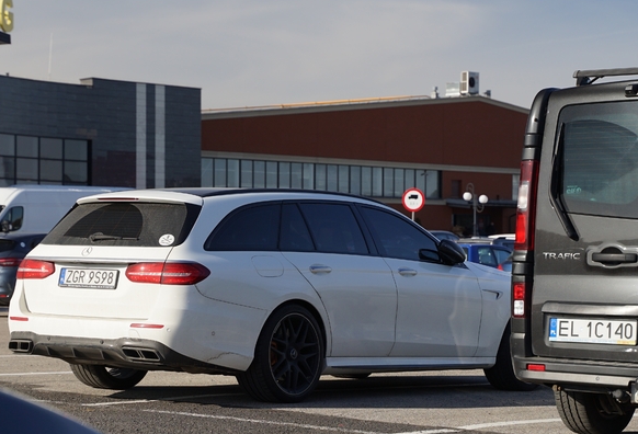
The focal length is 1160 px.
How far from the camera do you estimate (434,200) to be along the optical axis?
70.1m

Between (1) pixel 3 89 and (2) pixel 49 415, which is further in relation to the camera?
(1) pixel 3 89

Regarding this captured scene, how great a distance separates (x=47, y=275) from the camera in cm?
858

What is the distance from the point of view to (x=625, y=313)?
655cm

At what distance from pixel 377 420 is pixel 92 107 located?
152 feet

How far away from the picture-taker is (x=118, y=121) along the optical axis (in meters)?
52.8

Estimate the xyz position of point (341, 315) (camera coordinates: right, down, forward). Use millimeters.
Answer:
(174, 759, 8936)

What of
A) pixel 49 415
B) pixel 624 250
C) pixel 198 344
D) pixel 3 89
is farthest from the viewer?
pixel 3 89

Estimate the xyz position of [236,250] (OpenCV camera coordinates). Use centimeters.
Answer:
(-61, 24, 845)

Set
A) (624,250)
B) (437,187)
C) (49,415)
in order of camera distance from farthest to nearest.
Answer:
1. (437,187)
2. (624,250)
3. (49,415)

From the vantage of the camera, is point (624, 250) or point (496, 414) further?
point (496, 414)

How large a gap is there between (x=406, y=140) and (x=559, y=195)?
61906mm

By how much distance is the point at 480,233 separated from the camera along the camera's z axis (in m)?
73.1

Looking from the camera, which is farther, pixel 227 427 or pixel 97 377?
pixel 97 377

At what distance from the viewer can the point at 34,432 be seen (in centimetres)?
195

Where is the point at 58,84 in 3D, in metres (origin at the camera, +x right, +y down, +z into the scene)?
(-11.55, -5.86, 51.17)

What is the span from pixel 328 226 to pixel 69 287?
2157mm

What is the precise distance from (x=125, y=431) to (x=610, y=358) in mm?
2829

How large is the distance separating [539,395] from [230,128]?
171 ft

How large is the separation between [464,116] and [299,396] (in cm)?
6408

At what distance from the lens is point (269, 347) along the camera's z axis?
8297 mm

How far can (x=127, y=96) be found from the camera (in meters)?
53.2

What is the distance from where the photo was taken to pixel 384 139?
6769 centimetres
